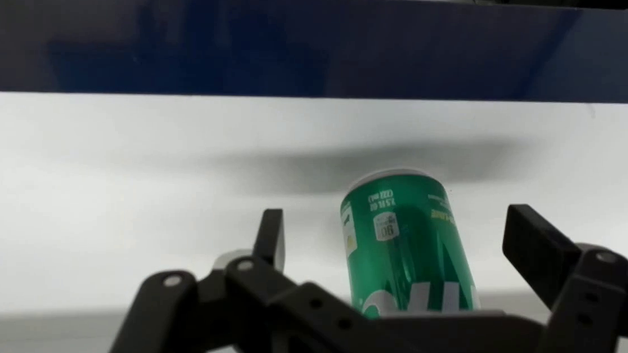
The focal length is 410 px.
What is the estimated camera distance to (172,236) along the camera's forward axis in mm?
248

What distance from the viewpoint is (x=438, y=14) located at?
0.218 meters

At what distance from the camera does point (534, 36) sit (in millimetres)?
214

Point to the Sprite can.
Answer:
[405,242]

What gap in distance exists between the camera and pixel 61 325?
0.358 m

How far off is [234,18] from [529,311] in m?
0.389

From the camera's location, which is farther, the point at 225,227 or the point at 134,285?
the point at 134,285

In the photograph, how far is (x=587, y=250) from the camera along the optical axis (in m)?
0.121

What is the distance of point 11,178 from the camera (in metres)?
0.195

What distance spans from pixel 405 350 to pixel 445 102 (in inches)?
4.94

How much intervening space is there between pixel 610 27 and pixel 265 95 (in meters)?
0.199

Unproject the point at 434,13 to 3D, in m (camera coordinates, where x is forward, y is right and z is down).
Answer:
(0.218, 0.063, -0.086)

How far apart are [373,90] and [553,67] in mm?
94

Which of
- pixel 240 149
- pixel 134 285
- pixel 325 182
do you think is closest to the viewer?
pixel 240 149

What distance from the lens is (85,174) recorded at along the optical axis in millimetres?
196

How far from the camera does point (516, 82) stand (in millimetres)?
187

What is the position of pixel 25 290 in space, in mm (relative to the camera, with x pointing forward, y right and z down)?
(296, -206, 82)

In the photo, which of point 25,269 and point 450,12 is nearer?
point 450,12
